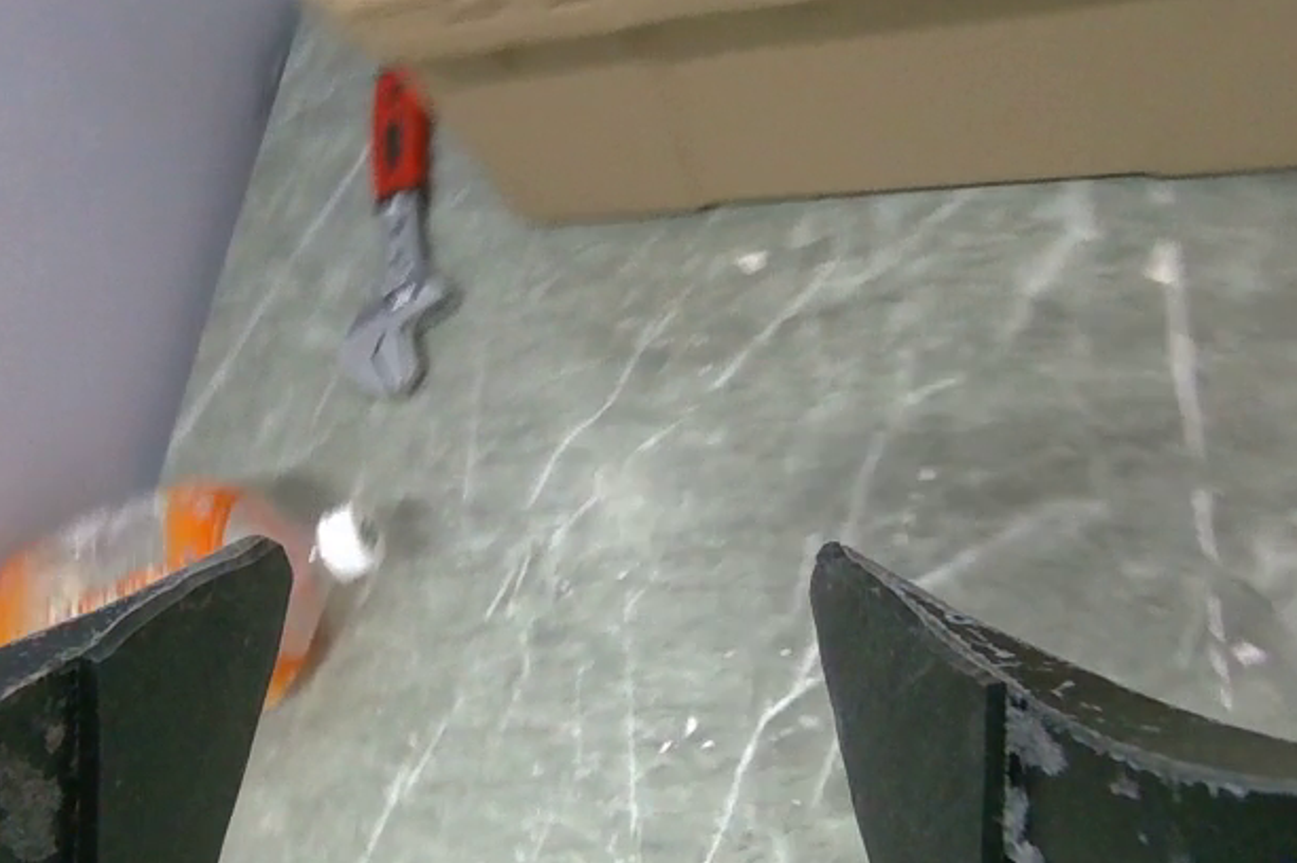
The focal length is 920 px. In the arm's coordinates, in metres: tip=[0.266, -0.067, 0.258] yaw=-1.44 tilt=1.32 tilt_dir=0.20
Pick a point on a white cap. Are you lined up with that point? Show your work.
White cap: pixel (345, 548)
Where the gripper would land if it went straight down: (723, 741)
Gap right in the picture ≈ -0.154 m
Gap up in the picture ≈ 0.078 m
Picture right, in the arm's axes = (cos(yaw), sin(yaw)) = (cos(-1.44), sin(-1.44)) = (0.130, -0.991)
Picture up, in the arm's axes = (-sin(yaw), cos(yaw)) = (0.991, 0.130)
Move = gap right × picture right + gap up × picture up = -0.154 × (0.130, -0.991) + 0.078 × (0.991, 0.130) = (0.057, 0.163) m
New position = tip + move = (0.266, -0.067) + (0.057, 0.163) = (0.323, 0.096) m
Distance to move = √(0.057² + 0.163²) = 0.173 m
Lined up (within 0.02 m)? 0.173 ≥ 0.02, so no
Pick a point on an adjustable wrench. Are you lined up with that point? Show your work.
Adjustable wrench: pixel (384, 364)
Where the gripper would land if it went straight down: (723, 741)
Gap right in the picture ≈ -0.165 m
Gap up in the picture ≈ 0.189 m
Picture right, in the arm's axes = (cos(yaw), sin(yaw)) = (cos(-1.44), sin(-1.44)) = (0.130, -0.991)
Picture up, in the arm's axes = (-sin(yaw), cos(yaw)) = (0.991, 0.130)
Move = gap right × picture right + gap up × picture up = -0.165 × (0.130, -0.991) + 0.189 × (0.991, 0.130) = (0.166, 0.188) m
New position = tip + move = (0.266, -0.067) + (0.166, 0.188) = (0.432, 0.121) m
Distance to move = √(0.166² + 0.188²) = 0.251 m
Lined up (within 0.02 m)? 0.251 ≥ 0.02, so no
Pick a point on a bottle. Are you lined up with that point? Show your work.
Bottle: pixel (128, 544)
Where the gripper would land if it went straight down: (723, 741)
Gap right in the picture ≈ -0.256 m
Gap up in the picture ≈ 0.082 m
Picture right, in the arm's axes = (cos(yaw), sin(yaw)) = (cos(-1.44), sin(-1.44)) = (0.130, -0.991)
Picture up, in the arm's axes = (-sin(yaw), cos(yaw)) = (0.991, 0.130)
Move = gap right × picture right + gap up × picture up = -0.256 × (0.130, -0.991) + 0.082 × (0.991, 0.130) = (0.048, 0.264) m
New position = tip + move = (0.266, -0.067) + (0.048, 0.264) = (0.314, 0.197) m
Distance to move = √(0.048² + 0.264²) = 0.268 m
Lined up (within 0.02 m)? 0.268 ≥ 0.02, so no
